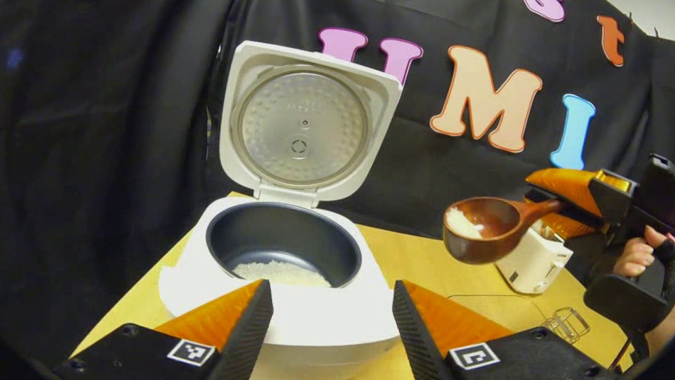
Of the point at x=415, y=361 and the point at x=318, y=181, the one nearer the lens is the point at x=415, y=361.
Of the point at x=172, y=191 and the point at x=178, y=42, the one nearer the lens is the point at x=178, y=42.
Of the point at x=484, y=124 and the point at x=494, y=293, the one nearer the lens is the point at x=494, y=293.
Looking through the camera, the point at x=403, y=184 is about 78.7 cm away.
